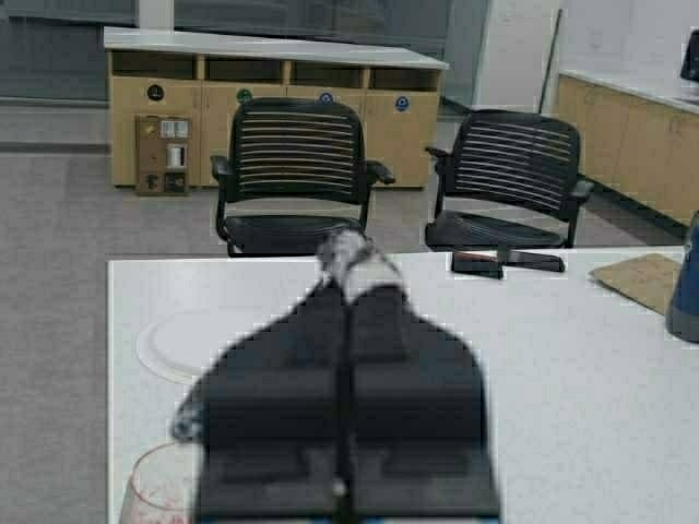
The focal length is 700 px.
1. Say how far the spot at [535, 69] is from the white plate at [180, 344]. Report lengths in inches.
Approx. 194.0 in
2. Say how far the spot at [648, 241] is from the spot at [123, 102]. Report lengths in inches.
Approx. 118.8 in
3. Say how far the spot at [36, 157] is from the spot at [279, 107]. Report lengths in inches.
Approx. 112.5 in
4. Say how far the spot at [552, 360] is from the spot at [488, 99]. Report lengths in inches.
Approx. 183.4 in
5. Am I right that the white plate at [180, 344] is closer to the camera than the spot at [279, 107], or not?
Yes
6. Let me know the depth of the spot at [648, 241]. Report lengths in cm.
Approx. 404.0 cm
